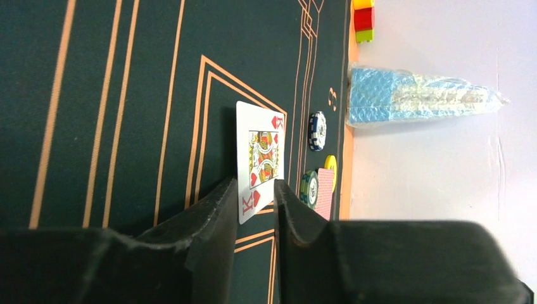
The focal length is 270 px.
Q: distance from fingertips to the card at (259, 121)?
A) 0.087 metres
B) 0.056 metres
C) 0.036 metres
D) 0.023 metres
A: C) 0.036 metres
